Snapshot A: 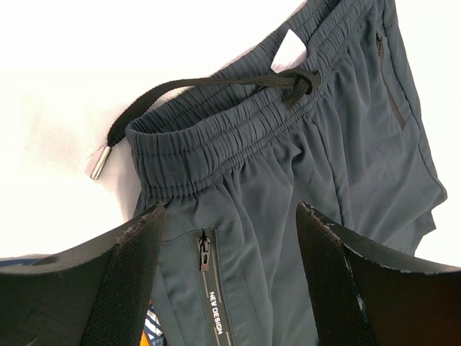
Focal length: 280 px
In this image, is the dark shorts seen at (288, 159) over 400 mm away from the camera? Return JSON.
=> {"result": false}
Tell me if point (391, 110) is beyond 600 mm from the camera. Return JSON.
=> {"result": false}
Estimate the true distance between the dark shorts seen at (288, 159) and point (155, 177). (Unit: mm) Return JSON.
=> {"result_mm": 104}
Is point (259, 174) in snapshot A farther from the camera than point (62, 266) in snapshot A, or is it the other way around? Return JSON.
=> {"result": "point (259, 174) in snapshot A"}
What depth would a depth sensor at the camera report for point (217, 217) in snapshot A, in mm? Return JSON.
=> {"result_mm": 162}
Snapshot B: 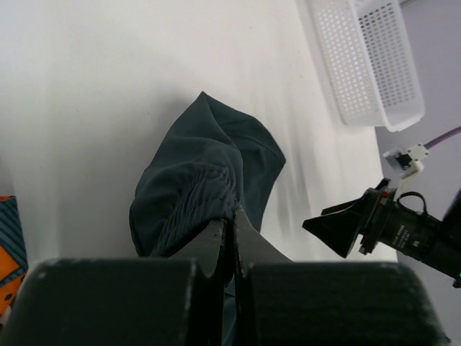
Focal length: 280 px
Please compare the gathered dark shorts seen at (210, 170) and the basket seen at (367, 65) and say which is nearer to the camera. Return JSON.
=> {"result": "gathered dark shorts"}
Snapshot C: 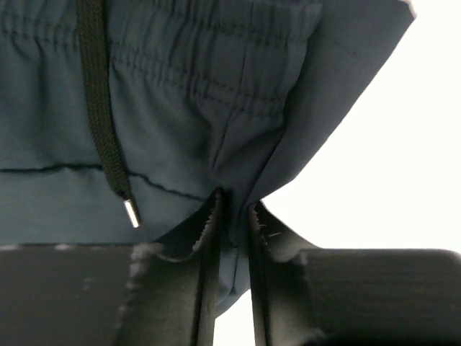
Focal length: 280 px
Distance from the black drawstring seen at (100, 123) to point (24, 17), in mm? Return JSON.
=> {"result_mm": 51}
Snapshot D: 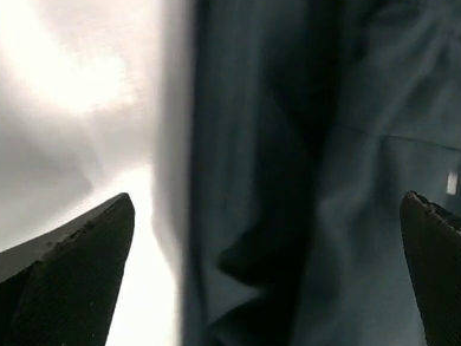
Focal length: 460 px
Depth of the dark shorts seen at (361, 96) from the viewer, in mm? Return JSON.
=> {"result_mm": 175}
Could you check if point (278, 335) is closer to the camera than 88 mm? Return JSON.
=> {"result": false}
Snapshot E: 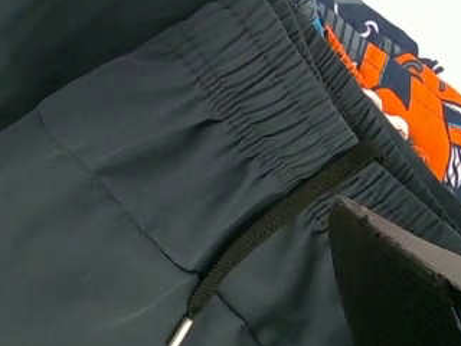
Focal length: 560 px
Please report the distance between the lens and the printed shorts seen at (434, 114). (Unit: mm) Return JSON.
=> {"result_mm": 324}
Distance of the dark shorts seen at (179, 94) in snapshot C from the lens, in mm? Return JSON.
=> {"result_mm": 126}
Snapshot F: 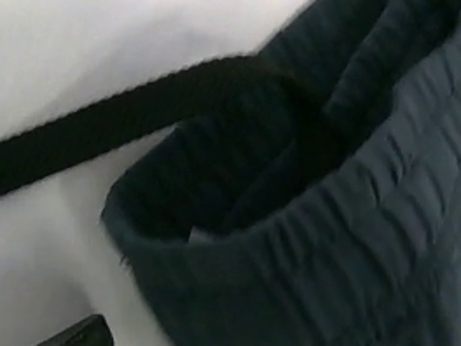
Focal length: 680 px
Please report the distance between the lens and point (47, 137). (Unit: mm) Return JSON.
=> {"result_mm": 137}
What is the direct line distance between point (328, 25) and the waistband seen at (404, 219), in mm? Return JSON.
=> {"result_mm": 64}
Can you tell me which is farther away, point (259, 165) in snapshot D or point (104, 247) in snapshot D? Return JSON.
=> {"result": "point (259, 165) in snapshot D"}
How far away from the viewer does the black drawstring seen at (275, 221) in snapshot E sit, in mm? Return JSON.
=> {"result_mm": 250}
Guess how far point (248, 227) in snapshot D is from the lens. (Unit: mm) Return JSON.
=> {"result_mm": 180}
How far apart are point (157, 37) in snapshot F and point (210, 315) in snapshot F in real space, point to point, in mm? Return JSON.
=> {"result_mm": 63}
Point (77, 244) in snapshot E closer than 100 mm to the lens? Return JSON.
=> {"result": false}
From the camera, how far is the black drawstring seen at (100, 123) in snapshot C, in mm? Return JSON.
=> {"result_mm": 138}
